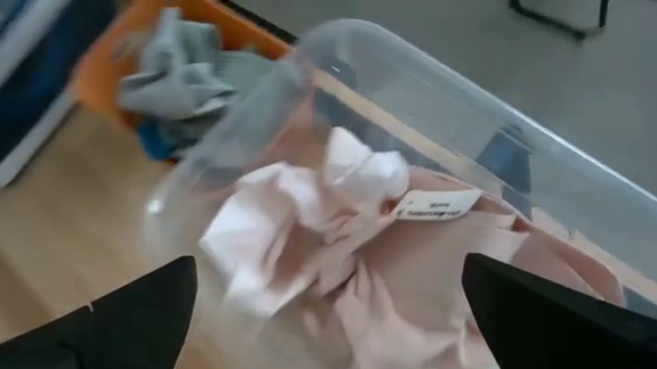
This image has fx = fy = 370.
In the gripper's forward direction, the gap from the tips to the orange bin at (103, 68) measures 28 cm.
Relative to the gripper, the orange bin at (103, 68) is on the left.
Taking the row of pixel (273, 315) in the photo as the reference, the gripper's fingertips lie above it.
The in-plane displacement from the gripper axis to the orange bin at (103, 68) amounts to 20 cm left and 6 cm up.
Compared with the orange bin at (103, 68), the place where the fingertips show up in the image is lower.
